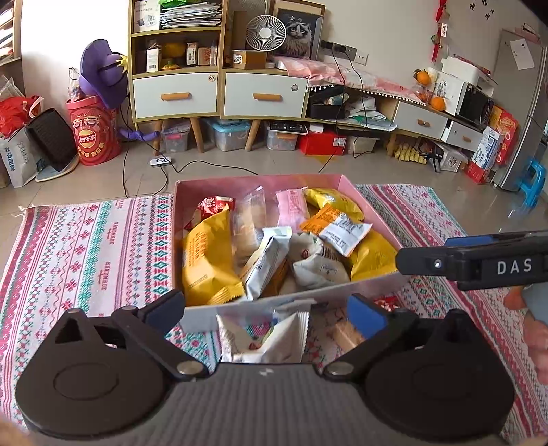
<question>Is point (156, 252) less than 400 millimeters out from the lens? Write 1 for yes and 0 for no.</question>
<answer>1</answer>
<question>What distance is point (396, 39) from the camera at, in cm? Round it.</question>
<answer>about 107 centimeters</answer>
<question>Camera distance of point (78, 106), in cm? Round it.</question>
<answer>about 81 centimeters</answer>
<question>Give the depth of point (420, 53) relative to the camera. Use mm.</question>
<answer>about 1126 millimeters</answer>
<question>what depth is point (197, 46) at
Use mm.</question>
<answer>about 890 millimeters</answer>
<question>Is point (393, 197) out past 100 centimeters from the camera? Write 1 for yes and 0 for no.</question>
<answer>0</answer>
